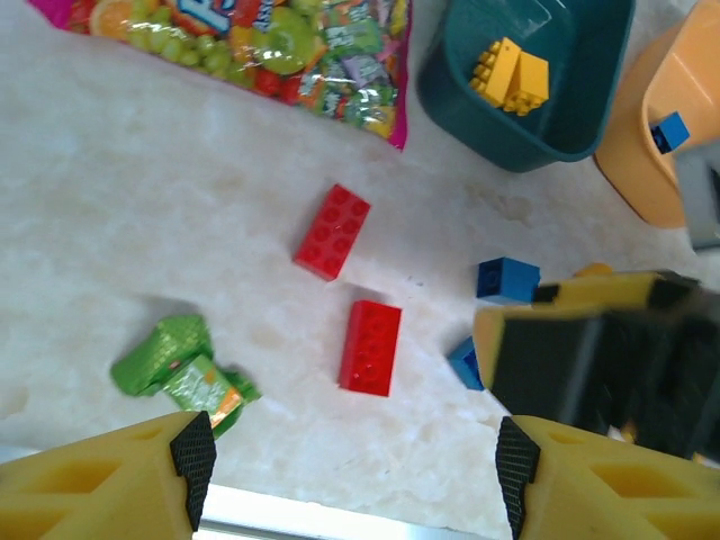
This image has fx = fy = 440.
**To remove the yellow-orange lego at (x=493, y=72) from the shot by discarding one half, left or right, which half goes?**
right

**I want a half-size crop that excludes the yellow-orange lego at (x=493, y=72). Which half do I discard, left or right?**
right

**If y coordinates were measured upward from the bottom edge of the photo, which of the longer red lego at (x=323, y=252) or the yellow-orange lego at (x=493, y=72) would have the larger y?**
the yellow-orange lego

